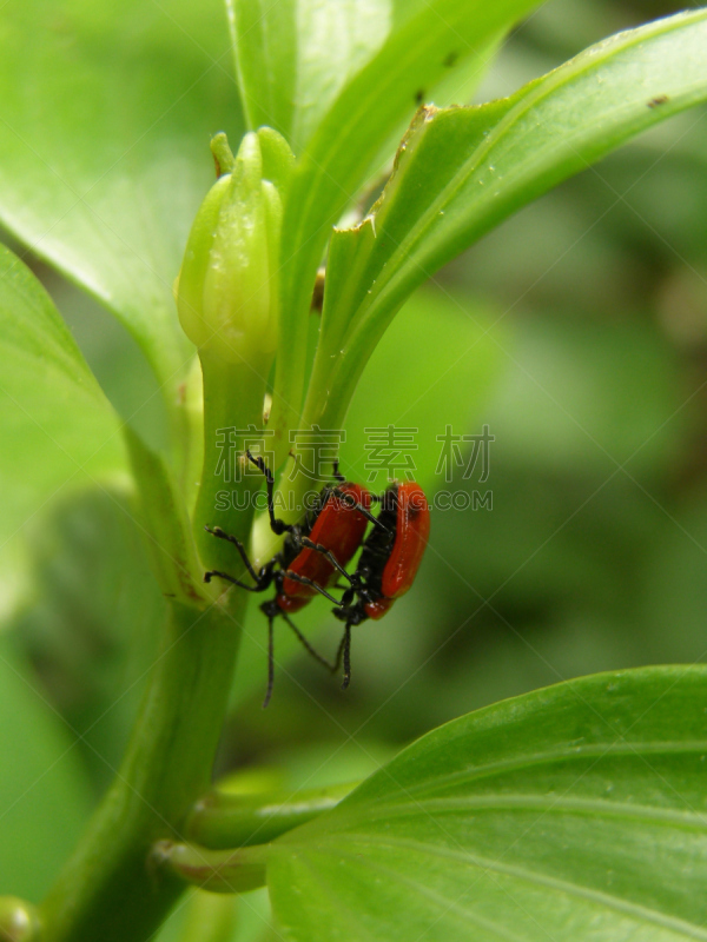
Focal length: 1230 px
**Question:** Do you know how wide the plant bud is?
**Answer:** 0.004 meters

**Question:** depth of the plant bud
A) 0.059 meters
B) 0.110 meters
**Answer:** A

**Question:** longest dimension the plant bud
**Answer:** 0.011 meters

